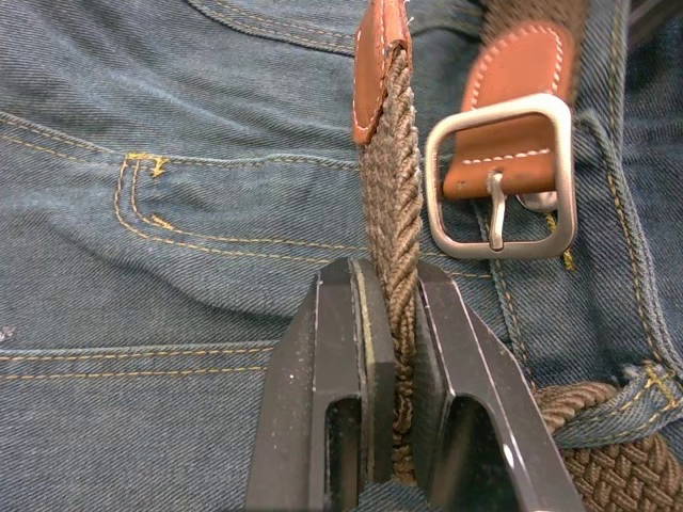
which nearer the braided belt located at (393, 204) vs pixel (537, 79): the braided belt located at (393, 204)
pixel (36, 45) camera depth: 13.8 cm
